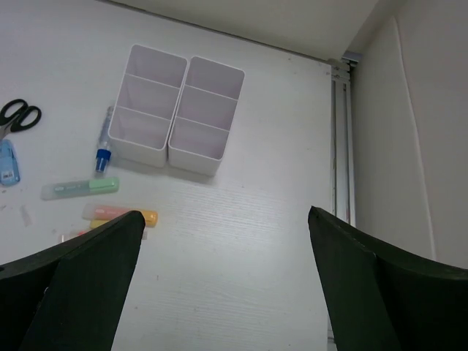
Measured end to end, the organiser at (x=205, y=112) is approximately 190mm.
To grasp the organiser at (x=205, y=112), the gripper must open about 96mm.
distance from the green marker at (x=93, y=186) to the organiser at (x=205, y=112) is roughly 230mm
